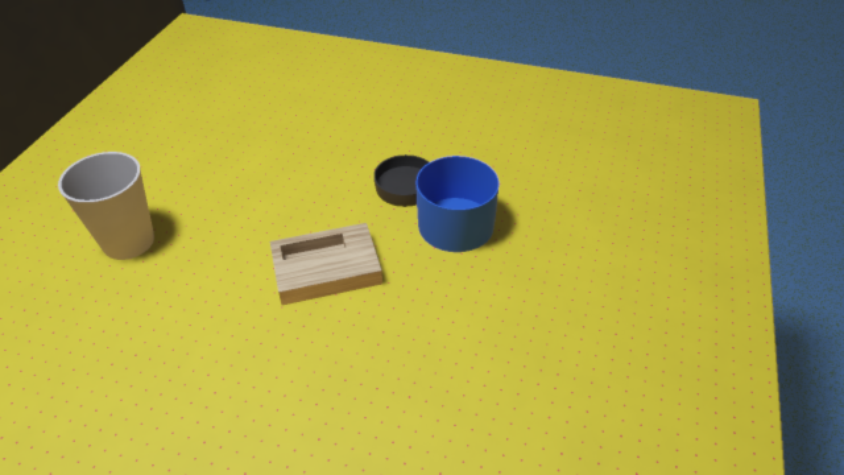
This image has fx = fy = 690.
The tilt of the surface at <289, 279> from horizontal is 0°.
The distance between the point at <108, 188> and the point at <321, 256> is 0.281 meters.
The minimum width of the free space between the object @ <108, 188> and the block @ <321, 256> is 0.152 meters.
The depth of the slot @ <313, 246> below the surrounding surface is 0.018 meters.
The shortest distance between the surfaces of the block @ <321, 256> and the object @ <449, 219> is 0.064 meters.
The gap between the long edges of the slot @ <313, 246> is 0.025 meters.
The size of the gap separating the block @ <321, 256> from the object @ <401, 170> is 0.064 meters.
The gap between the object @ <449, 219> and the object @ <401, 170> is 0.009 meters.
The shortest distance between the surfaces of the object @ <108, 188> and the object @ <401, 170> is 0.283 meters.
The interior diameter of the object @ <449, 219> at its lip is 0.097 meters.
